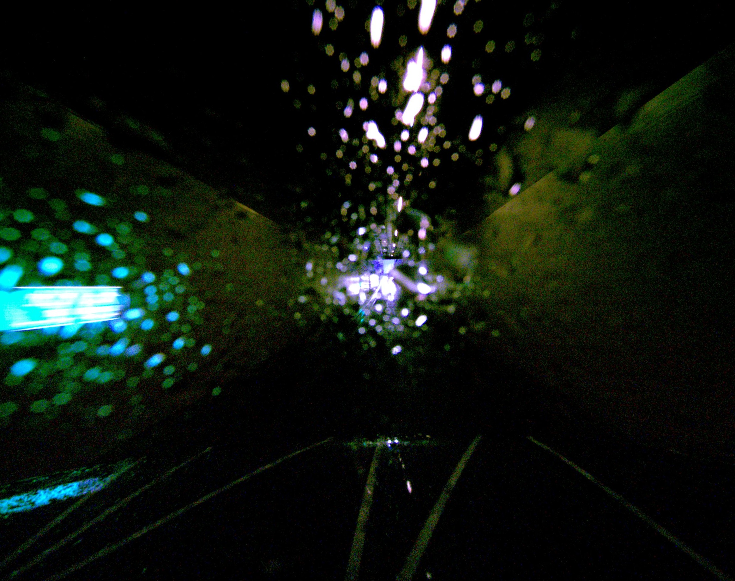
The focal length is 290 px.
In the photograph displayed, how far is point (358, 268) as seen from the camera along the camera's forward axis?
80.1 feet

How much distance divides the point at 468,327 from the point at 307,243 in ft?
18.3

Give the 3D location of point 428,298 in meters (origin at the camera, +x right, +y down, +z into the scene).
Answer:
(3.52, 0.43, 16.30)

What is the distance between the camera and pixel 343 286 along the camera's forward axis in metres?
16.2

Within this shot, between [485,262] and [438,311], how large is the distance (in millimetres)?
6588

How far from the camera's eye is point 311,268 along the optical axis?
9.84 meters

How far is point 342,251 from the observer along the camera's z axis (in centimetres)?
1603

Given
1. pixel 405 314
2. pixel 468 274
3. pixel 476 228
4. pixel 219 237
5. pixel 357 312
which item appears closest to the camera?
pixel 219 237

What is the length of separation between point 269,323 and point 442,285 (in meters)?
7.63

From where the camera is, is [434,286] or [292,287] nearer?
[292,287]

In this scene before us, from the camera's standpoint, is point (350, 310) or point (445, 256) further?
point (350, 310)

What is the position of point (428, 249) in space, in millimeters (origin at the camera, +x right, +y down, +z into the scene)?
(3520, -2393, 16478)

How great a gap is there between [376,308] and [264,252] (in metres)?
13.4

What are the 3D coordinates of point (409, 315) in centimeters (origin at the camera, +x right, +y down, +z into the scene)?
(222, 129, 1511)

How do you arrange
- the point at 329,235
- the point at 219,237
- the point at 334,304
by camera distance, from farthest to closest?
1. the point at 334,304
2. the point at 329,235
3. the point at 219,237

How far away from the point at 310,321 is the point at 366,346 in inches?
98.3

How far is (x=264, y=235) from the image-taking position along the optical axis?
610 centimetres

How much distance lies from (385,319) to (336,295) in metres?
2.69

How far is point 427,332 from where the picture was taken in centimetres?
992

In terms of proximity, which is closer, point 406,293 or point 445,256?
point 445,256

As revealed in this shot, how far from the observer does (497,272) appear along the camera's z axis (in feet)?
18.8

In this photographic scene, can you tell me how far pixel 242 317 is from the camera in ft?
17.2

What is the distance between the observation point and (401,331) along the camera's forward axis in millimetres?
10188
